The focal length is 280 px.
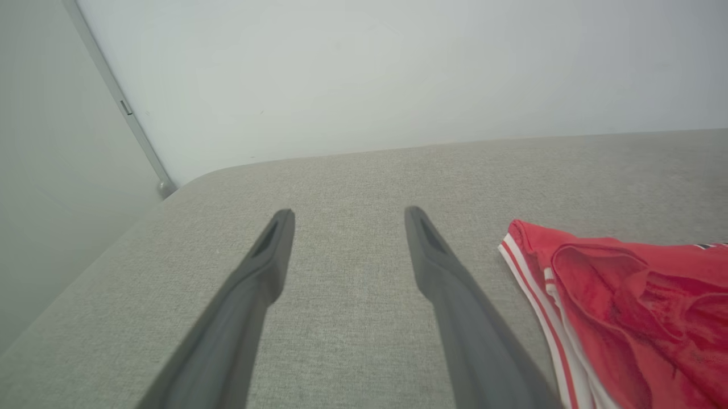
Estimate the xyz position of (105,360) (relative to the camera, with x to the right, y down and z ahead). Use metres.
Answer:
(-0.209, 0.134, 0.209)

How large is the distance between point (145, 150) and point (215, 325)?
0.88m

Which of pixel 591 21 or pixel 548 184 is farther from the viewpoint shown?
pixel 591 21

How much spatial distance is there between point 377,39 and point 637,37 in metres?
0.50

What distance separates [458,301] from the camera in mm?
68

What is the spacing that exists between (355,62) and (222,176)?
354 millimetres

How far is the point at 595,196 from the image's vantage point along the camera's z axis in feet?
0.94

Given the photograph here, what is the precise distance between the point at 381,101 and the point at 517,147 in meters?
0.31

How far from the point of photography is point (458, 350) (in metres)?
0.06

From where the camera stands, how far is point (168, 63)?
618 millimetres

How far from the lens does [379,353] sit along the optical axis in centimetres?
18.9

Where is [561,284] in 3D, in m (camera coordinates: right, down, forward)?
(0.124, 0.056, 0.171)

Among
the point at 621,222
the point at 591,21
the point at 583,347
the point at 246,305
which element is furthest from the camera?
the point at 591,21

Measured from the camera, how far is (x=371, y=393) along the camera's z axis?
0.562ft

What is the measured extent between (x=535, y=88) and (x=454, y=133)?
185mm

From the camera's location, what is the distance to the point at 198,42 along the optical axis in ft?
1.93

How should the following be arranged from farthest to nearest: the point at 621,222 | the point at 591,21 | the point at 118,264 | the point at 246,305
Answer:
the point at 591,21 → the point at 118,264 → the point at 621,222 → the point at 246,305

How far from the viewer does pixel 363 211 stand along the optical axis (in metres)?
0.32

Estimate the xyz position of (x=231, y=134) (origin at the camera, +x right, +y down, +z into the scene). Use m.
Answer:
(-0.340, -0.158, 0.705)

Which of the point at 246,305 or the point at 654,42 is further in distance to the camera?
the point at 654,42

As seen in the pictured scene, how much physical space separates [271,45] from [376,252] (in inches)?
21.04

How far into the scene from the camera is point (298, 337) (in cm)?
20.4

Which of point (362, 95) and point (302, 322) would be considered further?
point (362, 95)
